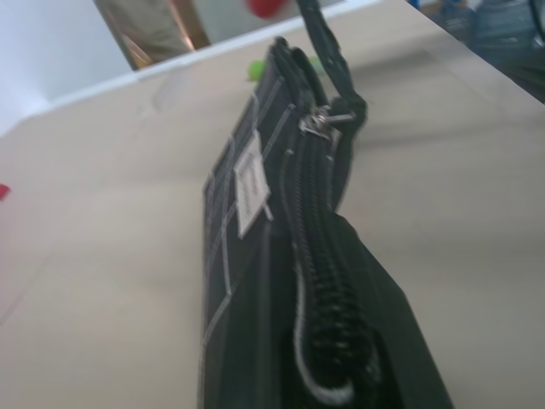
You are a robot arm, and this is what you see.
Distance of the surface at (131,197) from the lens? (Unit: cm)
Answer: 32 centimeters
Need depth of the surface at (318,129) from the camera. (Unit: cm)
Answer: 10 centimeters
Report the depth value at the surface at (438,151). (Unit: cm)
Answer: 22 centimeters
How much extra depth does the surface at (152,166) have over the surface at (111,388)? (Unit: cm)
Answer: 19 centimeters
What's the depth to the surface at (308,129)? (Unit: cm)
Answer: 10 centimeters
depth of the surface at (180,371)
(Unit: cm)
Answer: 16 centimeters
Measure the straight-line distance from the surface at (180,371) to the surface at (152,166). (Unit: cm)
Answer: 24 centimeters
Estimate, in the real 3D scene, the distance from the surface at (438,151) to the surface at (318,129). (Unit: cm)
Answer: 16 centimeters
